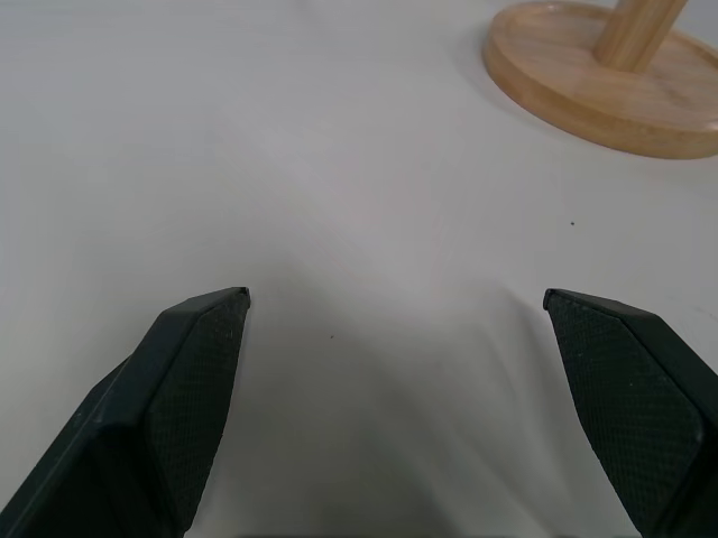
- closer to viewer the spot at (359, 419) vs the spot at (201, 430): spot at (201, 430)
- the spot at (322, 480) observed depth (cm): 9
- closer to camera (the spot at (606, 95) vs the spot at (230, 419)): spot at (230, 419)
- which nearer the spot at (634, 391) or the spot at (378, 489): spot at (634, 391)
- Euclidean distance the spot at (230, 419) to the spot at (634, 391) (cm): 8
